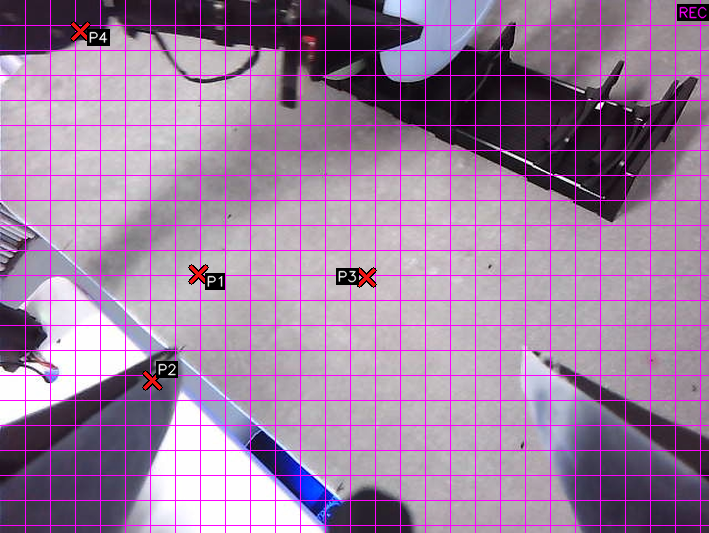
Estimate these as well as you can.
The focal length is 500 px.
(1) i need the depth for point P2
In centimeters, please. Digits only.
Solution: 10.9
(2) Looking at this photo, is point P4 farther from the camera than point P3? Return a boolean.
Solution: False
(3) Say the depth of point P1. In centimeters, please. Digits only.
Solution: 56.1
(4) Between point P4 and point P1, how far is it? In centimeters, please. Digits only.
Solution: 27.0
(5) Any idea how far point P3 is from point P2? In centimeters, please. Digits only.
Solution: 41.1
